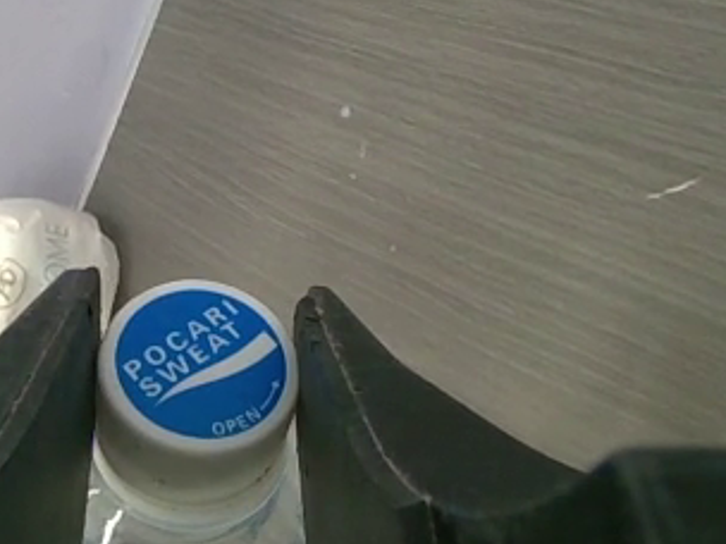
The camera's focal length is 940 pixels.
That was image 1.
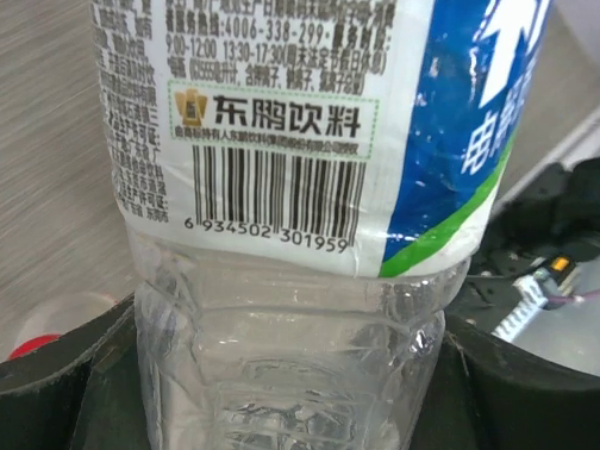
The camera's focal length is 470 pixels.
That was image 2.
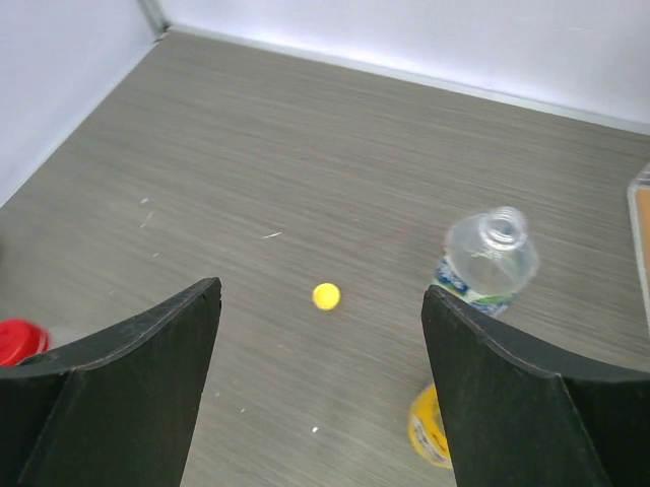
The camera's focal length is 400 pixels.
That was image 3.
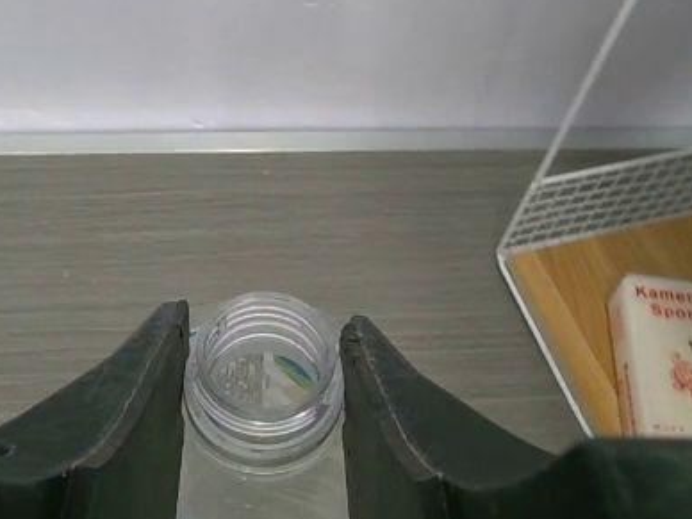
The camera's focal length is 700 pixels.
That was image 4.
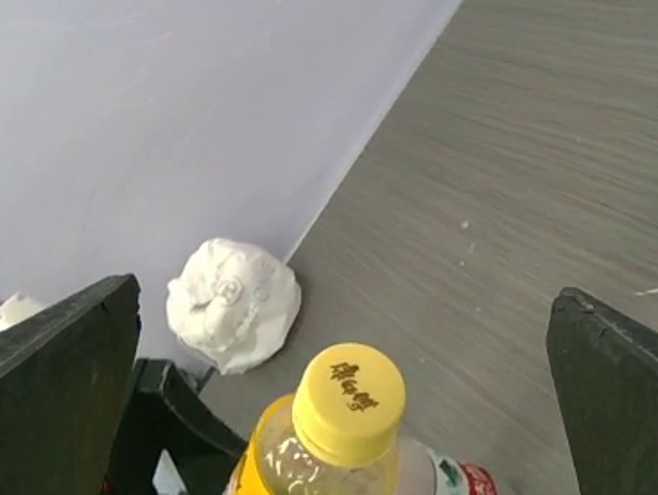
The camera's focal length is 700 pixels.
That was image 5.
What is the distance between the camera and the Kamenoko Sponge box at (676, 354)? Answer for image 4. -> 40.8cm
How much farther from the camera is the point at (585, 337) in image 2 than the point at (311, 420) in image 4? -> 41.5cm
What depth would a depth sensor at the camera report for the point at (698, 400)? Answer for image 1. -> 45.8cm
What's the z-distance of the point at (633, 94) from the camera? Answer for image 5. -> 63.5cm
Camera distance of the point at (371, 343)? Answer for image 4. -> 12.4cm
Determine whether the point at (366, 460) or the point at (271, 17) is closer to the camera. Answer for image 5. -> the point at (366, 460)
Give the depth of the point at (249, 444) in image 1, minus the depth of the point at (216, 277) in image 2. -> 4.5cm
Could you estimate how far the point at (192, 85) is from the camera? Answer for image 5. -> 81.4cm
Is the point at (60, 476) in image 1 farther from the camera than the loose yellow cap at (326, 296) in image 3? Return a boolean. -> false
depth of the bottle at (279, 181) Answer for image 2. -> 6.6cm
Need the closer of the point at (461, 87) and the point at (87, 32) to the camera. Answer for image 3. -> the point at (461, 87)
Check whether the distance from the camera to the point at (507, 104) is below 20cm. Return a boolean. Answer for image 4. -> false
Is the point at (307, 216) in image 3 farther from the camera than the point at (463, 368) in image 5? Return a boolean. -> false
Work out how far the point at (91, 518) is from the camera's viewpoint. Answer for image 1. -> 14.3cm
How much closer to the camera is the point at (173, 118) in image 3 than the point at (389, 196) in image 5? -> 15.2cm
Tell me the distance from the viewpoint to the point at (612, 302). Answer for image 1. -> 48.6cm
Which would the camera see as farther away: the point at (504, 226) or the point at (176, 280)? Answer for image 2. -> the point at (504, 226)
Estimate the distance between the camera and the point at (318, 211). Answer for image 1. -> 59.8cm
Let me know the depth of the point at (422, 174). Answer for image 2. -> 6.3cm
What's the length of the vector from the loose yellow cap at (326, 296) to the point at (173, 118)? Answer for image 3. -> 41.5cm
